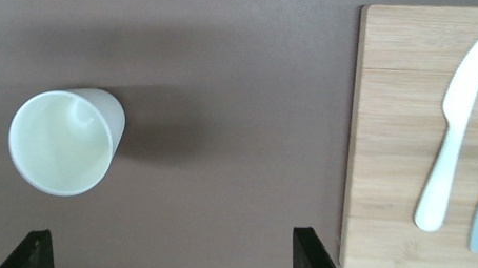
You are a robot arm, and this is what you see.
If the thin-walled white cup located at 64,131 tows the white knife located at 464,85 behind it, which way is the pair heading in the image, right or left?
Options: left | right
left
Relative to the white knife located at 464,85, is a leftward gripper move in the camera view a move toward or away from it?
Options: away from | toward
away from
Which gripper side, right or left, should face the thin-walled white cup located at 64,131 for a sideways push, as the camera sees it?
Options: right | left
left
